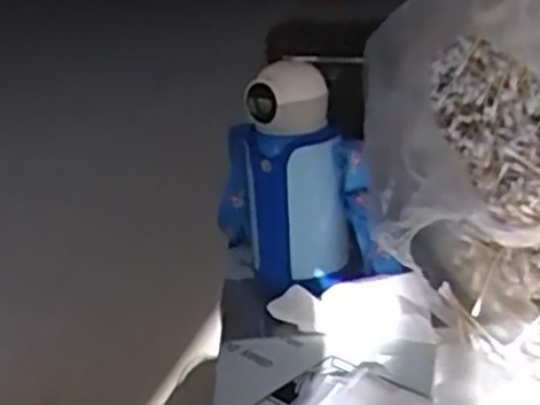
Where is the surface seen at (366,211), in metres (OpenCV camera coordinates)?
(0.084, 0.008, 0.699)

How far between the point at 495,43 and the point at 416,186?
133 mm

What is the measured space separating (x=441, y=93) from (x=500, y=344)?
9.30 inches

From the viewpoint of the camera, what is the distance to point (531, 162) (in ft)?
2.12

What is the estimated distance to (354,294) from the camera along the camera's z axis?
69.4 centimetres

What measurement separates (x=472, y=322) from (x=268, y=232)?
0.21 metres

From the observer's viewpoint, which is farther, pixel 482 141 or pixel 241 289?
pixel 241 289

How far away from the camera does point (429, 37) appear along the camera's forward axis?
2.275 feet

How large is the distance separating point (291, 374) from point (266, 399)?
0.04m

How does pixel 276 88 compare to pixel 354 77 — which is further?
pixel 354 77

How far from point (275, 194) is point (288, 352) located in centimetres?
15.5

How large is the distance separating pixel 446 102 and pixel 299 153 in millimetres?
138

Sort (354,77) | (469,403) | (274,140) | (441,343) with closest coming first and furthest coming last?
(469,403) → (441,343) → (274,140) → (354,77)

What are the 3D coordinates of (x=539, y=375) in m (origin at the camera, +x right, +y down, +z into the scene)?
(0.190, 0.122, 0.566)

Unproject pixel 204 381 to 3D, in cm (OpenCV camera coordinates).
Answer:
(-11.7, 32.0, 142.1)

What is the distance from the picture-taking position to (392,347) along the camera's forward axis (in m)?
0.65

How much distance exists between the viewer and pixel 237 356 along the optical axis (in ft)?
2.16

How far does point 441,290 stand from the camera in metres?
0.66

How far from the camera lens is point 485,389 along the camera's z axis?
57.3cm

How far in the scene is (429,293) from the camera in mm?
655

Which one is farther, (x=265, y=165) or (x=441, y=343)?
(x=265, y=165)

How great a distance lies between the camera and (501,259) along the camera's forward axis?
639 mm

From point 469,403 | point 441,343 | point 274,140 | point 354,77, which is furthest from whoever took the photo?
point 354,77
